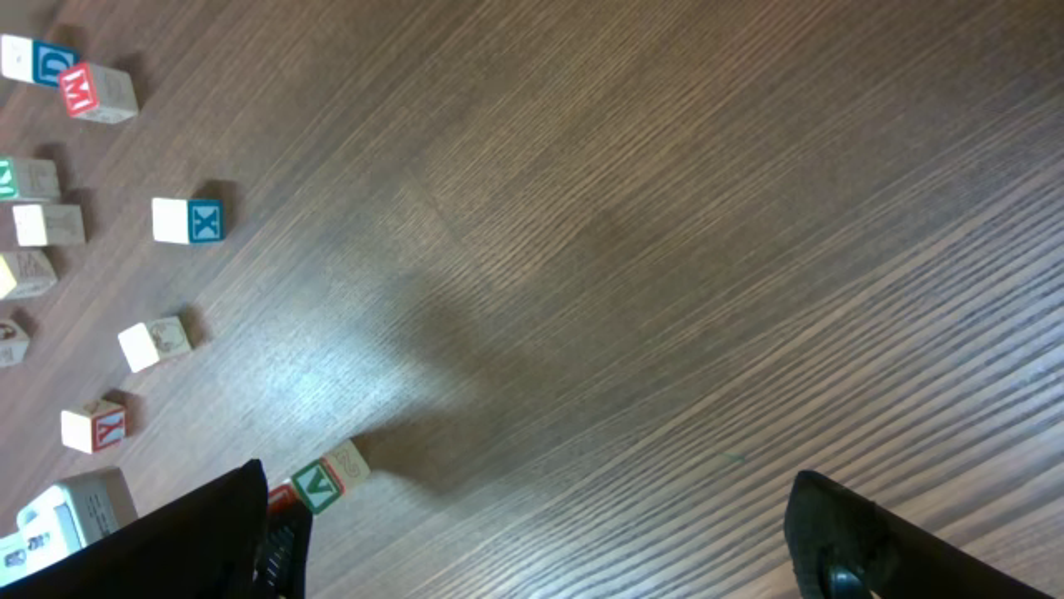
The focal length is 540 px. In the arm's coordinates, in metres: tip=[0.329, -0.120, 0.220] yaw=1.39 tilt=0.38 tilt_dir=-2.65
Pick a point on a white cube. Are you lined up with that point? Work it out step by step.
White cube: pixel (153, 341)
Going straight down, the gripper lands at: (625, 309)
Error right in the picture ≈ -0.335 m
Error up in the picture ≈ -0.035 m
Picture right, in the arm's axes = (cos(yaw), sin(yaw)) = (cos(1.39), sin(1.39)) = (0.180, 0.984)
Picture up, in the arm's axes = (-sin(yaw), cos(yaw)) = (-0.984, 0.180)
Move = error right × picture right + error up × picture up = -0.335 × (0.180, 0.984) + (-0.035) × (-0.984, 0.180) = (-0.026, -0.336) m
New position = tip + move = (0.329, -0.120) + (-0.026, -0.336) = (0.303, -0.456) m
Length of the move = √((-0.026)² + (-0.336)²) = 0.337 m
Lined up (within 0.02 m)? 0.337 ≥ 0.02, so no
